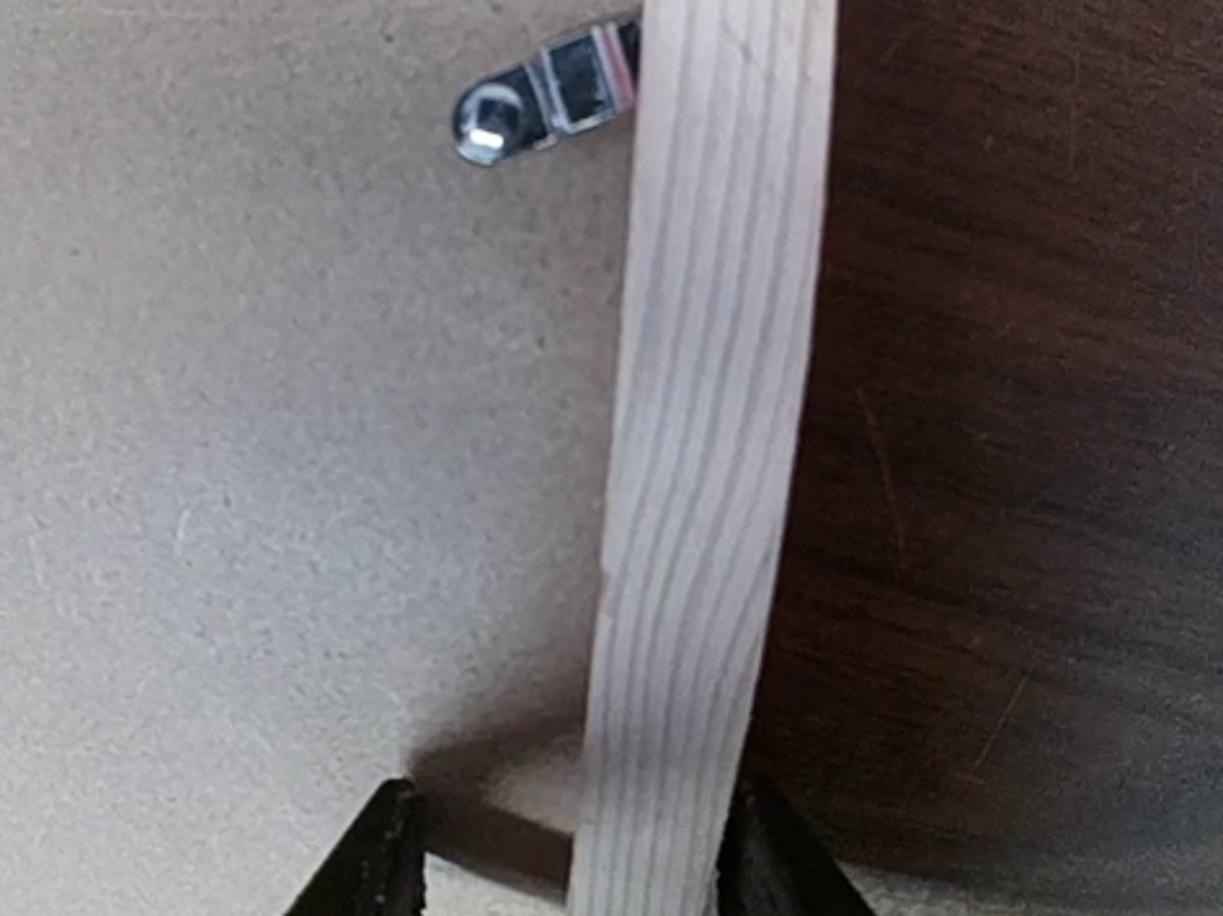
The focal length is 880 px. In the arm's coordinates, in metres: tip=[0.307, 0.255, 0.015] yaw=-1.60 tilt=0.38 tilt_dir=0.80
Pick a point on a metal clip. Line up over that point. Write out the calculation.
Metal clip: at (566, 91)
Where the gripper would land: (580, 806)
Offset right in the image ≈ 0.002 m
Offset up in the image ≈ 0.079 m
Image right, in the arm's axes = (cos(yaw), sin(yaw)) = (cos(-1.60), sin(-1.60)) = (-0.029, -1.000)
Image up, in the arm's axes = (-sin(yaw), cos(yaw)) = (1.000, -0.029)
Move = offset right × image right + offset up × image up = 0.002 × (-0.029, -1.000) + 0.079 × (1.000, -0.029) = (0.079, -0.004) m
New position = tip + move = (0.307, 0.255) + (0.079, -0.004) = (0.386, 0.251) m
Distance to move = √(0.079² + (-0.004)²) = 0.079 m
Lined up already (within 0.02 m)? 0.079 ≥ 0.02, so no
